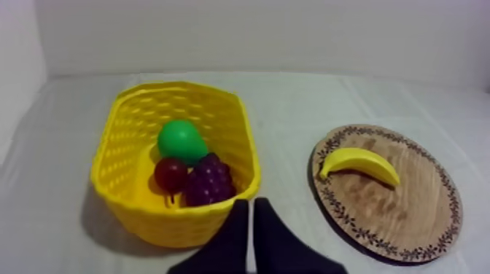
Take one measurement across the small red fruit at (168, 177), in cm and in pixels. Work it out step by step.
Physical span ≈ 4.9 cm
Edges: (163, 192), (176, 159)
Apparent span = √((176 − 163)² + (192 − 159)²) = 35 px
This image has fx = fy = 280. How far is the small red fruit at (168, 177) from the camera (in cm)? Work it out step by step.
Depth = focal length × physical span / apparent span = 280 × 4.9 / 35 = 39.2 cm
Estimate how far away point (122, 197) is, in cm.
33.5
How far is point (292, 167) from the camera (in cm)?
42.6
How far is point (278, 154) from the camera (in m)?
0.445
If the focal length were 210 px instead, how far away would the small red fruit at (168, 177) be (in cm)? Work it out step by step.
Depth = focal length × physical span / apparent span = 210 × 4.9 / 35 = 29.4 cm
